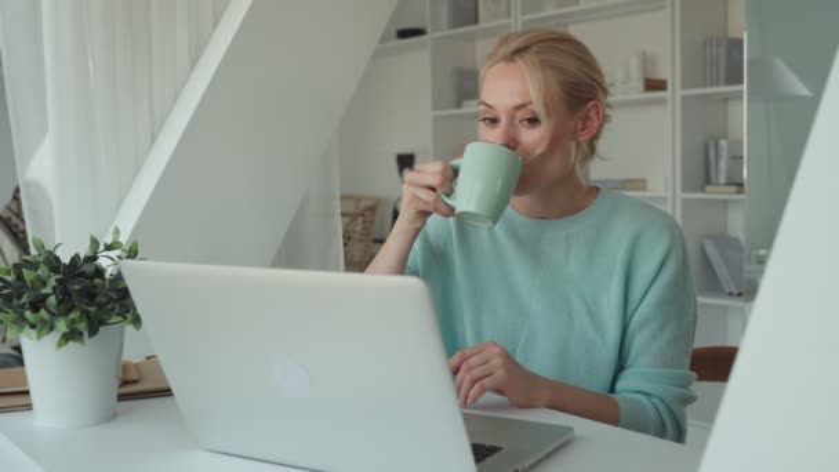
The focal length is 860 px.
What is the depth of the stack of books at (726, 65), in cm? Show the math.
Endpoints: (723, 36), (723, 85)
Real size ~ 19.1 cm
Size in pixels = 85 - 36 = 49 px
Depth = focal length * real size / size in pixels = 860 * 19.1 / 49 = 335.2 cm
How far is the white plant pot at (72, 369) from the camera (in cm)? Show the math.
Endpoints: (19, 340), (124, 340)
Real size ~ 12.7 cm
Size in pixels = 124 - 19 = 105 px
Depth = focal length * real size / size in pixels = 860 * 12.7 / 105 = 104.0 cm
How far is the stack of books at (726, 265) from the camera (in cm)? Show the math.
Endpoints: (726, 234), (729, 295)
Real size ~ 24.3 cm
Size in pixels = sqrt((729 - 726)**2 + (295 - 234)**2) = 61 px
Depth = focal length * real size / size in pixels = 860 * 24.3 / 61 = 342.6 cm
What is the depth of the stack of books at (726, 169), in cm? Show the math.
Endpoints: (724, 137), (724, 193)
Real size ~ 21.9 cm
Size in pixels = 193 - 137 = 56 px
Depth = focal length * real size / size in pixels = 860 * 21.9 / 56 = 336.3 cm
